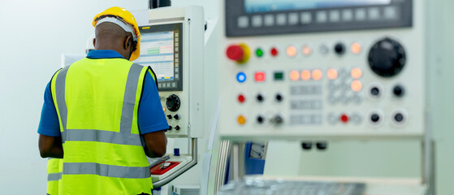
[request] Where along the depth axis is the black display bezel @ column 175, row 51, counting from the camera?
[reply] 3.540 m
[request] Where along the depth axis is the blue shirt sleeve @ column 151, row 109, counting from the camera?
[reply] 3.021 m
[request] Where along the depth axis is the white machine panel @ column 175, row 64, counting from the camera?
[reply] 3.536 m
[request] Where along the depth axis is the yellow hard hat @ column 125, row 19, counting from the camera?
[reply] 3.216 m
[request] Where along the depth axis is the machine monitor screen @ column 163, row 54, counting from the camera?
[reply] 3.571 m
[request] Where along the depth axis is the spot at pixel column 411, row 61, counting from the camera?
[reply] 2.295 m
